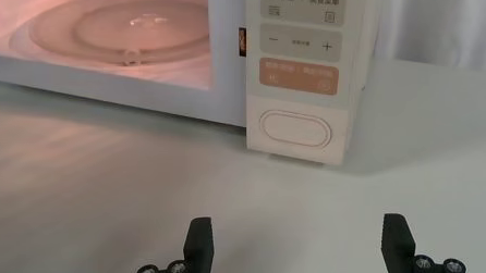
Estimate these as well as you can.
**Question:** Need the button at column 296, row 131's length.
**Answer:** Looks like 57 mm.

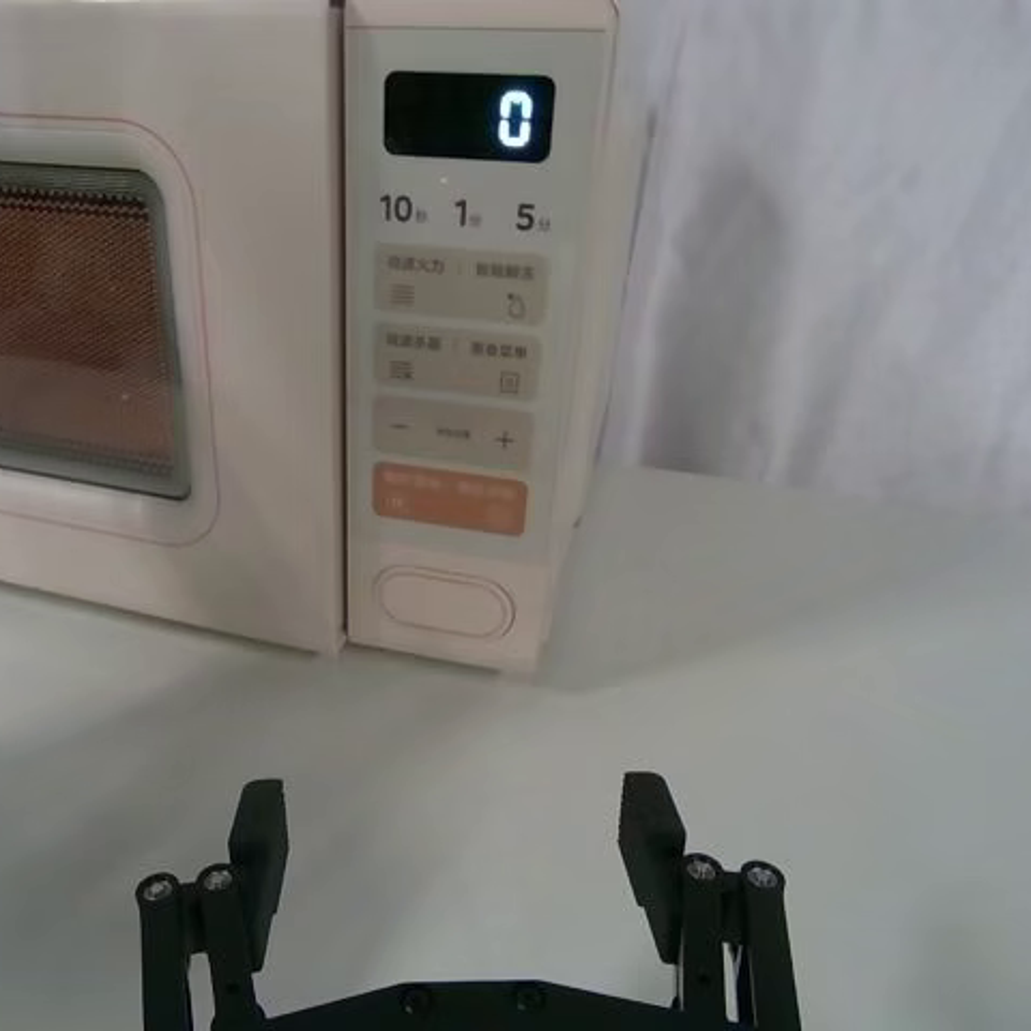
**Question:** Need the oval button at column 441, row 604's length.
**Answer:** Looks like 56 mm.

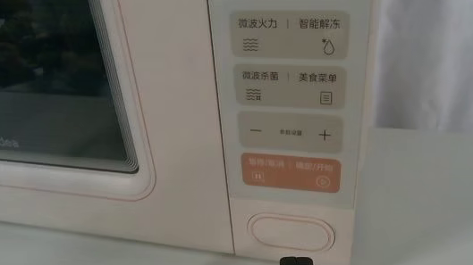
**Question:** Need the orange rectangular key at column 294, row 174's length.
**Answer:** Looks like 59 mm.

